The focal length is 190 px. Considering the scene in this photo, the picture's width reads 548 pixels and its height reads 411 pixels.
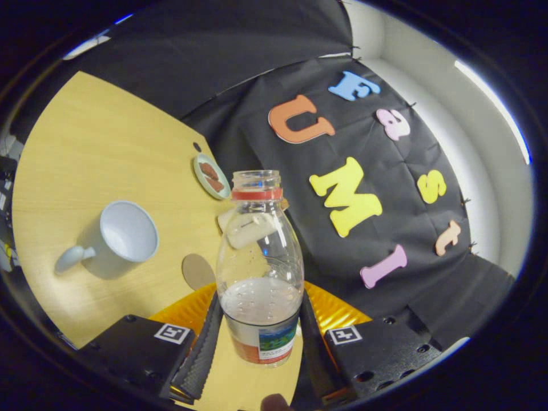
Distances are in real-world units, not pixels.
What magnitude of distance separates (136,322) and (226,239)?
0.078 meters

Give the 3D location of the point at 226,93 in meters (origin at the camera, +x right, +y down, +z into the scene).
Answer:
(-0.276, -0.797, 0.934)

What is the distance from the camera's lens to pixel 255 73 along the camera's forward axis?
0.884 metres

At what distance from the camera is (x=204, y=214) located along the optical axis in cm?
51.7

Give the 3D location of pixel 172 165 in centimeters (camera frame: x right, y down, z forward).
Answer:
(-30.8, -14.5, 50.1)

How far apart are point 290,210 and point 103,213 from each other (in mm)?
767

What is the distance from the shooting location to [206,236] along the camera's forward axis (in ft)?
1.508

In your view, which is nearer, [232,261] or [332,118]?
[232,261]

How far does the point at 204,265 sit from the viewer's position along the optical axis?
1.224 feet

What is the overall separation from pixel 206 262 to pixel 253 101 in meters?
0.990

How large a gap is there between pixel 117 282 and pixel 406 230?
1.156 metres

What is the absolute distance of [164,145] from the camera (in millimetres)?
516

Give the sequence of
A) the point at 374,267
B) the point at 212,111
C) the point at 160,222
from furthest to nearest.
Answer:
the point at 212,111 > the point at 374,267 > the point at 160,222

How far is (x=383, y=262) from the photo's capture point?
0.818 m

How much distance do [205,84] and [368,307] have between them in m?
1.704

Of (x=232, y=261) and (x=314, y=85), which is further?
(x=314, y=85)

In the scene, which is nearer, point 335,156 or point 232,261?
point 232,261

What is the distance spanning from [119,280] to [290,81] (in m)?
1.285

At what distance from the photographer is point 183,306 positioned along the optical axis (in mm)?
91

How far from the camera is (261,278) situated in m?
0.096

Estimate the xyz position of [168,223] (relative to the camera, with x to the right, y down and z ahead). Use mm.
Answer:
(-223, 42, 350)

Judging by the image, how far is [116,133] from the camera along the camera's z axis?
0.292 metres

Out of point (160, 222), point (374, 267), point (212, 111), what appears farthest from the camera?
point (212, 111)
